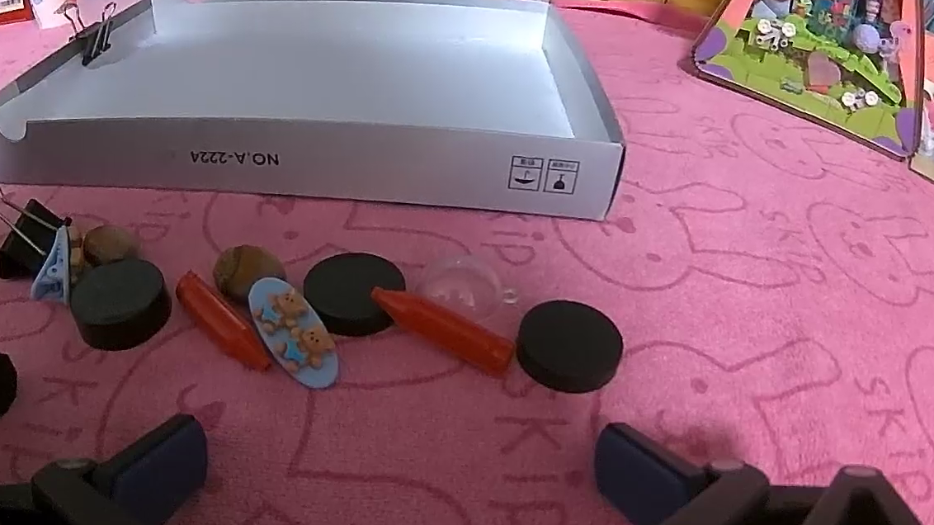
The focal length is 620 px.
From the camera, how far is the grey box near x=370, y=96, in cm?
32.2 cm.
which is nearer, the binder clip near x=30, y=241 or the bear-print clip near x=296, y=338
The bear-print clip.
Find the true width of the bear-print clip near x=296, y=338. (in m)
0.017 m.
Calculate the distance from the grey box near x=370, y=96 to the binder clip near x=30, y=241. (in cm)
19.2 cm.
